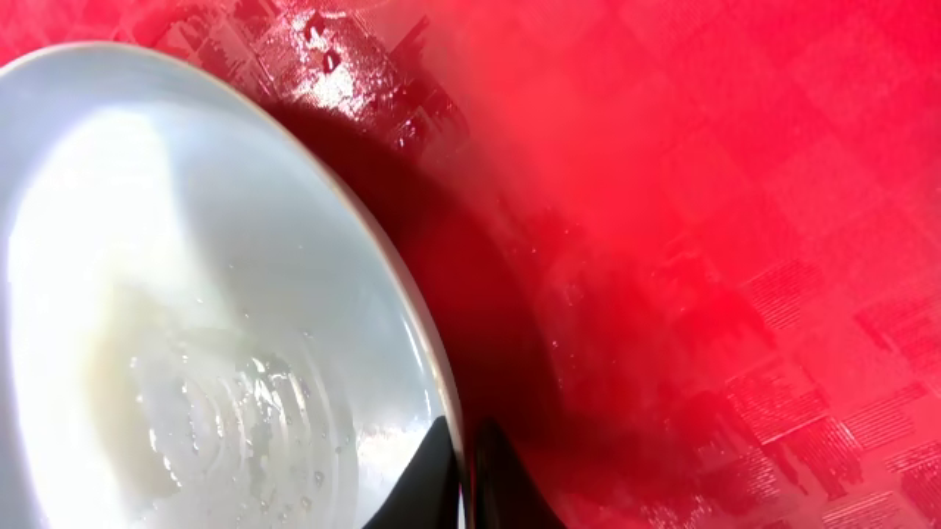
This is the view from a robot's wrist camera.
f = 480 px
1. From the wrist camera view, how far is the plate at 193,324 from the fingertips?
About 7.8 cm.
